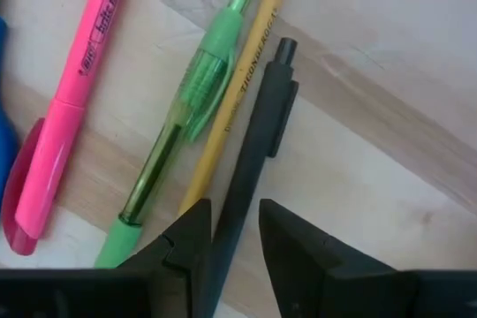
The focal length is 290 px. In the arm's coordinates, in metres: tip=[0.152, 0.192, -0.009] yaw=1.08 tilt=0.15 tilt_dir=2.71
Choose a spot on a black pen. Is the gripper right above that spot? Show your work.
Black pen: at (245, 168)
Going straight down, the gripper lands at: (235, 204)
Gap right in the picture: about 0.005 m
Gap up in the picture: about 0.015 m
Picture right, in the arm's axes = (cos(yaw), sin(yaw)) = (cos(1.08), sin(1.08)) = (0.471, 0.882)
Picture up, in the arm's axes = (-sin(yaw), cos(yaw)) = (-0.882, 0.471)
Move = gap right * picture right + gap up * picture up = 0.005 * (0.471, 0.882) + 0.015 * (-0.882, 0.471) = (-0.011, 0.011) m
New position = tip + move = (0.152, 0.192) + (-0.011, 0.011) = (0.141, 0.203) m
Length of the move = sqrt((-0.011)^2 + 0.011^2) = 0.016 m
Lined up (within 0.02 m)? 0.016 < 0.02, so yes
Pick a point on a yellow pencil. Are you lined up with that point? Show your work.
Yellow pencil: at (229, 105)
Going straight down, the gripper lands at: (235, 204)
Gap right in the picture: about -0.003 m
Gap up in the picture: about 0.039 m
Picture right, in the arm's axes = (cos(yaw), sin(yaw)) = (cos(1.08), sin(1.08)) = (0.471, 0.882)
Picture up, in the arm's axes = (-sin(yaw), cos(yaw)) = (-0.882, 0.471)
Move = gap right * picture right + gap up * picture up = -0.003 * (0.471, 0.882) + 0.039 * (-0.882, 0.471) = (-0.036, 0.016) m
New position = tip + move = (0.152, 0.192) + (-0.036, 0.016) = (0.116, 0.208) m
Length of the move = sqrt((-0.036)^2 + 0.016^2) = 0.039 m
Lined up (within 0.02 m)? 0.039 >= 0.02, so no
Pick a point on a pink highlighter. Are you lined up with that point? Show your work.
Pink highlighter: at (57, 132)
Going straight down, the gripper lands at: (235, 204)
Gap right in the picture: about -0.066 m
Gap up in the picture: about 0.030 m
Picture right, in the arm's axes = (cos(yaw), sin(yaw)) = (cos(1.08), sin(1.08)) = (0.471, 0.882)
Picture up, in the arm's axes = (-sin(yaw), cos(yaw)) = (-0.882, 0.471)
Move = gap right * picture right + gap up * picture up = -0.066 * (0.471, 0.882) + 0.030 * (-0.882, 0.471) = (-0.058, -0.044) m
New position = tip + move = (0.152, 0.192) + (-0.058, -0.044) = (0.094, 0.148) m
Length of the move = sqrt((-0.058)^2 + (-0.044)^2) = 0.073 m
Lined up (within 0.02 m)? 0.073 >= 0.02, so no
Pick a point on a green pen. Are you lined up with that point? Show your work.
Green pen: at (181, 115)
Going straight down, the gripper lands at: (235, 204)
Gap right in the picture: about -0.020 m
Gap up in the picture: about 0.036 m
Picture right, in the arm's axes = (cos(yaw), sin(yaw)) = (cos(1.08), sin(1.08)) = (0.471, 0.882)
Picture up, in the arm's axes = (-sin(yaw), cos(yaw)) = (-0.882, 0.471)
Move = gap right * picture right + gap up * picture up = -0.020 * (0.471, 0.882) + 0.036 * (-0.882, 0.471) = (-0.041, -0.001) m
New position = tip + move = (0.152, 0.192) + (-0.041, -0.001) = (0.111, 0.191) m
Length of the move = sqrt((-0.041)^2 + (-0.001)^2) = 0.041 m
Lined up (within 0.02 m)? 0.041 >= 0.02, so no
